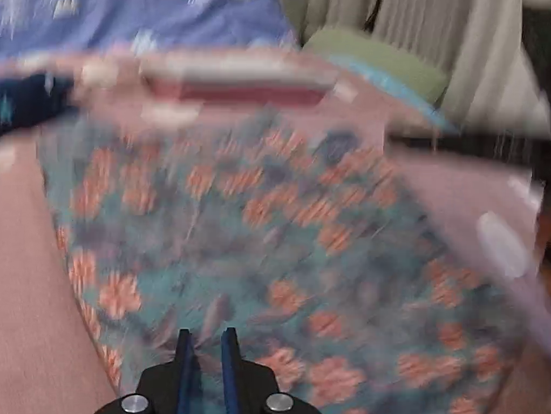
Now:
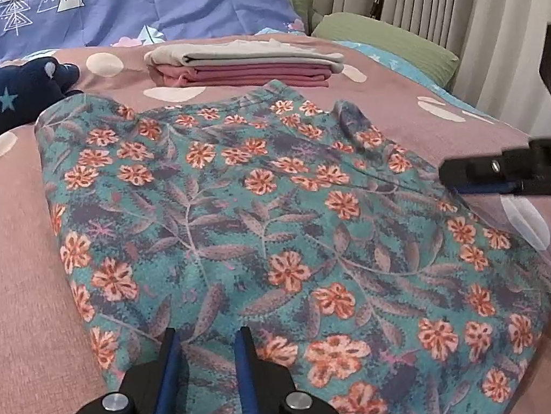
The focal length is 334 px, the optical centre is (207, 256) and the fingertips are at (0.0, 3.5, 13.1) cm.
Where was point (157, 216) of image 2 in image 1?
[159, 237]
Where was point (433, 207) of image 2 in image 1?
[412, 249]
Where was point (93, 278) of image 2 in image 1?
[99, 297]
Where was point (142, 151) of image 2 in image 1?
[144, 177]
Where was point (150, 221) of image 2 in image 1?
[153, 241]
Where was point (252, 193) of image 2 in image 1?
[248, 225]
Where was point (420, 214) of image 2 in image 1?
[401, 254]
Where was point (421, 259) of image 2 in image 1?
[402, 297]
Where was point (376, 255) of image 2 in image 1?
[364, 288]
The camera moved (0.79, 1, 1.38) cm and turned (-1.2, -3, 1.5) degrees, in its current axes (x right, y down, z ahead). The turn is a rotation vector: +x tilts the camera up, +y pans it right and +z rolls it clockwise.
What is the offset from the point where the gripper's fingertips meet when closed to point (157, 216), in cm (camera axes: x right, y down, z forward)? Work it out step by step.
In image 1: (159, 237)
Lens distortion: small
Corrected for the turn = (159, 237) rotated by (1.2, 3, -1.5) degrees = (176, 231)
Shift in x = 176 - 157 = 19 px
Pixels from centre = 176 - 207 = -31 px
Depth = (focal length · move right - pixels from centre · move ahead) / shift = (334 · 0.79 - (-31) · 1.38) / 19 = (263.86 - (-42.78)) / 19 = 306.64 / 19 = 16.1 cm
Right of the camera = (x - centre x) · depth / focal length = (157 - 207) · 16.1 / 334 = -2.4 cm
Down from the camera = (y - centre y) · depth / focal length = (216 - 256) · 16.1 / 334 = -1.9 cm
Offset = (right, down, depth) - fingertips = (-2.4, -1.9, 16.1) - (0.0, 3.5, 13.1) = (-2.4, -5.4, 3.0) cm
Between the fingers? no
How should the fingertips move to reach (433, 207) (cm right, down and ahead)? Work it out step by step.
In image 1: (412, 249)
Lens distortion: too large to triangulate
Estimated depth ≈ 15.4 cm
Right of the camera ≈ 12.6 cm
Down from the camera ≈ -2.7 cm
Offset = (right, down, depth) - fingertips = (12.6, -2.7, 15.4) - (0.0, 3.5, 13.1) = (12.6, -6.2, 2.3) cm
Between the fingers? no
